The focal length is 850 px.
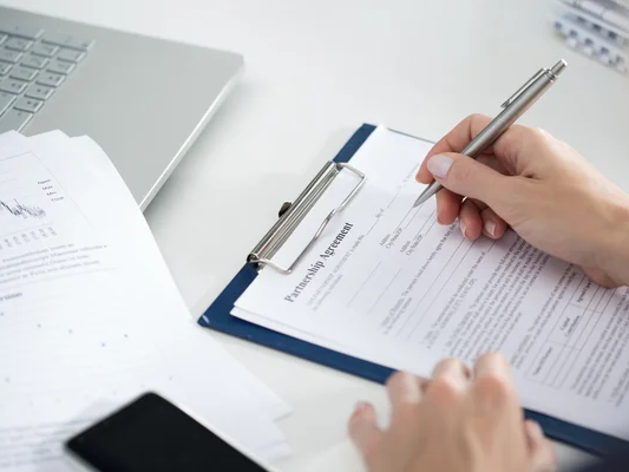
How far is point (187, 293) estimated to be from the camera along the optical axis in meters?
0.77

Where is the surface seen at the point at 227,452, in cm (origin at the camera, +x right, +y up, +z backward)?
(-6, -15, -58)

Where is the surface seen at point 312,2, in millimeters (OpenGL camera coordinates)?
(-3, 319, -1162)

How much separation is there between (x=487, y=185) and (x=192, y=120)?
0.34m

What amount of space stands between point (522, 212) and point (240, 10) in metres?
0.57

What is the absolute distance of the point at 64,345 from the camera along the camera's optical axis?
2.28 ft

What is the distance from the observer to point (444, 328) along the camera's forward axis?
27.9 inches

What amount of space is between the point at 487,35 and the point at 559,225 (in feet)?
1.40

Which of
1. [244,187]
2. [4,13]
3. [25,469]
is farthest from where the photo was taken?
[4,13]

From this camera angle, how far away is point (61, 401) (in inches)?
25.7

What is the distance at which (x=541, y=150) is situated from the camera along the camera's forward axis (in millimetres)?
775

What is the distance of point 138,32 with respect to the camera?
1.11m

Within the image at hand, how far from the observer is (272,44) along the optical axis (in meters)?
1.10

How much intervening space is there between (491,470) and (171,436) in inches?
8.6

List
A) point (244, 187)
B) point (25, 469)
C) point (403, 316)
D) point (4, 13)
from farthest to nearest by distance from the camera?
point (4, 13) → point (244, 187) → point (403, 316) → point (25, 469)

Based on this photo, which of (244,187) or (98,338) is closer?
(98,338)

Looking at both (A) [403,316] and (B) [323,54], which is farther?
(B) [323,54]

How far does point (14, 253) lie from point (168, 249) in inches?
5.6

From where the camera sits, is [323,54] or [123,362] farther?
[323,54]

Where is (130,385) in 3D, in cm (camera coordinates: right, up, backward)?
(-14, -12, -67)

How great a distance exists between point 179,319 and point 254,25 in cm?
53

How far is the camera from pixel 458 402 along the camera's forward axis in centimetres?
58

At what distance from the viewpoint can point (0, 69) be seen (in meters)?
0.98
